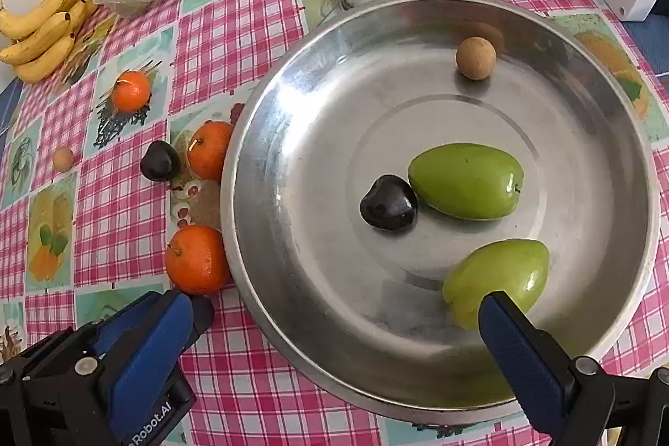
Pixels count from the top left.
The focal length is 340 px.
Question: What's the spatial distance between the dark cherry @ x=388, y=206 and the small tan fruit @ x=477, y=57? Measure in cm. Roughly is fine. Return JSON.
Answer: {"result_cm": 10}

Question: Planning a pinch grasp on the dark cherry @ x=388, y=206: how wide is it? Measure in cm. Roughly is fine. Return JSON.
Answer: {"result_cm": 3}

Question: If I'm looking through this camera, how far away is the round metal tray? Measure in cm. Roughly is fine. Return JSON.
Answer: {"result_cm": 17}

